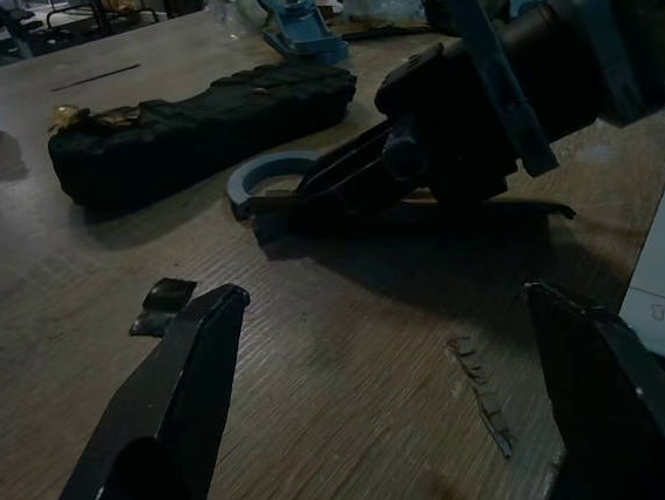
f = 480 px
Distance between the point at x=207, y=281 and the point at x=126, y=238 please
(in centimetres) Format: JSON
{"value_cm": 6.1}
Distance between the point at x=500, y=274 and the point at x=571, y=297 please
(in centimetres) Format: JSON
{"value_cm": 10.1}
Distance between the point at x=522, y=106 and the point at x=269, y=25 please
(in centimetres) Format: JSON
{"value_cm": 44.5}
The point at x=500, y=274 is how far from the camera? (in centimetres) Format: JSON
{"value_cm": 18.6}
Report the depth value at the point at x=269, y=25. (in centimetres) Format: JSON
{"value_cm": 52.9}
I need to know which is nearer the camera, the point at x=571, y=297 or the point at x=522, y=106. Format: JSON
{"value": "point at x=571, y=297"}
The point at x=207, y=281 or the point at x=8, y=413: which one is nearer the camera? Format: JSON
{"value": "point at x=8, y=413"}
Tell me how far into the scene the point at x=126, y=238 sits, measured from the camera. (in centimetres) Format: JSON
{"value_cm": 23.4}
